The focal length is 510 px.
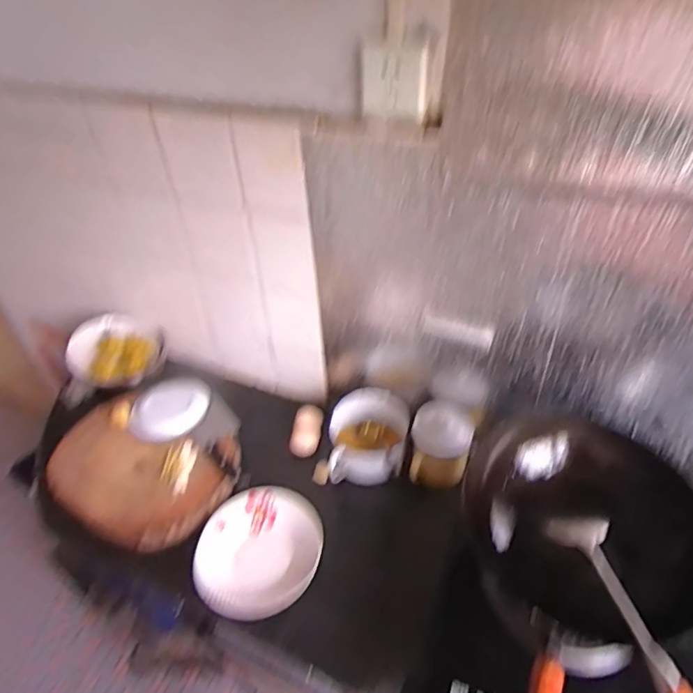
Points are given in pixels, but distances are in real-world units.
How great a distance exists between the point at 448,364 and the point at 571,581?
14.69 inches

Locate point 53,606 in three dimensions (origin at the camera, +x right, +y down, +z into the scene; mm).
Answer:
(-832, 737, 1448)

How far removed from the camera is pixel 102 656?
53.32 inches

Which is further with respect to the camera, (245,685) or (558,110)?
(245,685)

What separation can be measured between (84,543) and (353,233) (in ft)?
4.067

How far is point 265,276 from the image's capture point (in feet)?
3.084

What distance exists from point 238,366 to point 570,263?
0.698m

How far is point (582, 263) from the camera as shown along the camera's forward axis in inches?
26.44

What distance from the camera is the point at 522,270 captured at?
712 millimetres

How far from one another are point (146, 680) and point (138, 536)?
76.7cm

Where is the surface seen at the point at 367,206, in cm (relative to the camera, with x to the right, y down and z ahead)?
(3.1, -20.8, 76.1)

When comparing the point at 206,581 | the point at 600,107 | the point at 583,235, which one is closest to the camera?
the point at 600,107

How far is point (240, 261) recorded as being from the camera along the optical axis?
96.3 centimetres

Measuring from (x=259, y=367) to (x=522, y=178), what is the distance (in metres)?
0.647

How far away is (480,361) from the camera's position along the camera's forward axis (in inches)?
33.08

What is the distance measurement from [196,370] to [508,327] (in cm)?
69.9

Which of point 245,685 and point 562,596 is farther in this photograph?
point 245,685

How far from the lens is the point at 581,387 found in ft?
2.596

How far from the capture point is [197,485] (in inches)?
33.95

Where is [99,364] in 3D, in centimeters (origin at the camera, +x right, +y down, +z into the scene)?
(-51.7, 3.7, 106.7)

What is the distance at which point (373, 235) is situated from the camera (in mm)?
792

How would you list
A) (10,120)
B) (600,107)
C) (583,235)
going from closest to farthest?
1. (600,107)
2. (583,235)
3. (10,120)

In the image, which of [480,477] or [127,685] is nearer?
[480,477]
